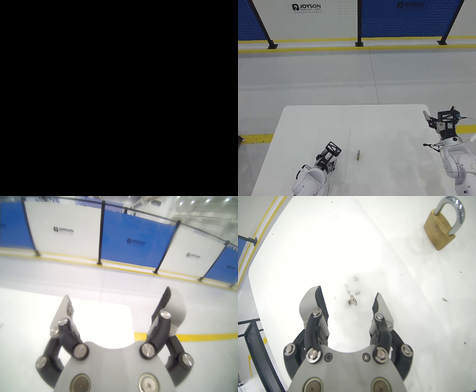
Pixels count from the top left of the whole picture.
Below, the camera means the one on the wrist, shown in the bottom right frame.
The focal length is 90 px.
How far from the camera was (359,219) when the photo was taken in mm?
162

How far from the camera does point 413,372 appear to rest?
127mm

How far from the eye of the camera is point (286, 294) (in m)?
0.238

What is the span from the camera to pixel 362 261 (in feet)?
0.521

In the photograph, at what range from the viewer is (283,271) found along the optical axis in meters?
0.244

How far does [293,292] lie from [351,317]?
0.555 ft

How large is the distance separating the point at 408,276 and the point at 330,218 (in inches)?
7.89

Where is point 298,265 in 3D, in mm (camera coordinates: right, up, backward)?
(-131, 76, -221)

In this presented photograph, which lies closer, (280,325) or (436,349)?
(436,349)

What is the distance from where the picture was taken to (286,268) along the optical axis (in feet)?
0.784

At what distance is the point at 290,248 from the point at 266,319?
9.71 inches

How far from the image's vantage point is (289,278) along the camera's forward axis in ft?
0.768

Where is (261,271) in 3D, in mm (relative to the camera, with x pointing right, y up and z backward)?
(-314, 83, -294)

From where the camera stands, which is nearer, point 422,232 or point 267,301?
point 422,232

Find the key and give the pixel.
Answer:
[353, 300]

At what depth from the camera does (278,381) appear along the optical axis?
60.5 centimetres

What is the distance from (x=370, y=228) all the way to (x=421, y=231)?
0.079 metres

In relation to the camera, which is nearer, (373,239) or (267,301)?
(373,239)
